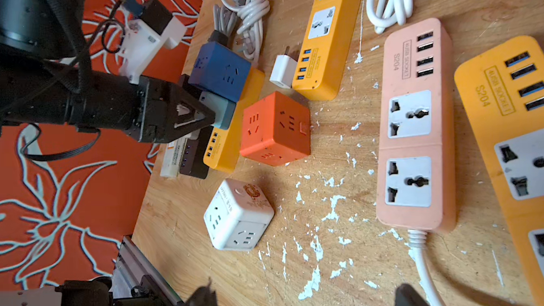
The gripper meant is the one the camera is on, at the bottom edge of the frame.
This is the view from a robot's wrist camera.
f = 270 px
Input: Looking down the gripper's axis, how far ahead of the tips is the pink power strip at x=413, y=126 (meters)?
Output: 0.133 m
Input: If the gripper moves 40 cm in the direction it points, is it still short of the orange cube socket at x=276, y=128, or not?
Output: no
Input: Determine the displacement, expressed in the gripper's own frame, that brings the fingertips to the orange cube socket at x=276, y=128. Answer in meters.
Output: left by 0.031 m / down by 0.027 m / forward by 0.204 m
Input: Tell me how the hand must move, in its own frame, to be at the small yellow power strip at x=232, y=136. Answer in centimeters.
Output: left by 11.0 cm / down by 8.4 cm / forward by 30.7 cm
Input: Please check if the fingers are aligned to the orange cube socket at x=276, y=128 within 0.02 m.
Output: no
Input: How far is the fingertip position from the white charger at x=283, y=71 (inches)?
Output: 12.0 in
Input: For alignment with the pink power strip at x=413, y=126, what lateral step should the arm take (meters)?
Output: right by 0.083 m
